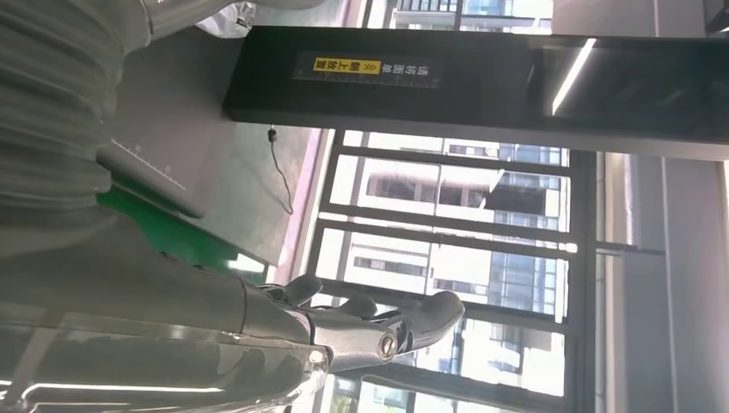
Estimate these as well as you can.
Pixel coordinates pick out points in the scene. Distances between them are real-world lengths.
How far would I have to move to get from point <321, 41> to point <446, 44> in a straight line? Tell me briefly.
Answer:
~16.1cm
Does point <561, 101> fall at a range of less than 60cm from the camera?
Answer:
yes
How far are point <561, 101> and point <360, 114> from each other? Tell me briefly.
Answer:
The distance is about 22.9cm.
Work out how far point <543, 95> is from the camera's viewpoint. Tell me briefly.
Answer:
Looks like 41.9cm.
